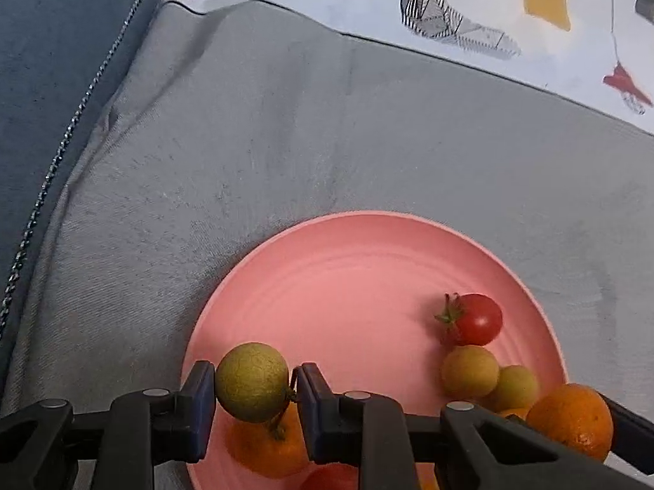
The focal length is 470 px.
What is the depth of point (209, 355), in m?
0.21
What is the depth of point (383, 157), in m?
0.30
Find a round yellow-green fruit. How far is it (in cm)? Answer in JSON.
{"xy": [251, 377], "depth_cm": 14.1}
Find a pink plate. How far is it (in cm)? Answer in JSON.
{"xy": [347, 291], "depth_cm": 24.0}
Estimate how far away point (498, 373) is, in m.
0.21
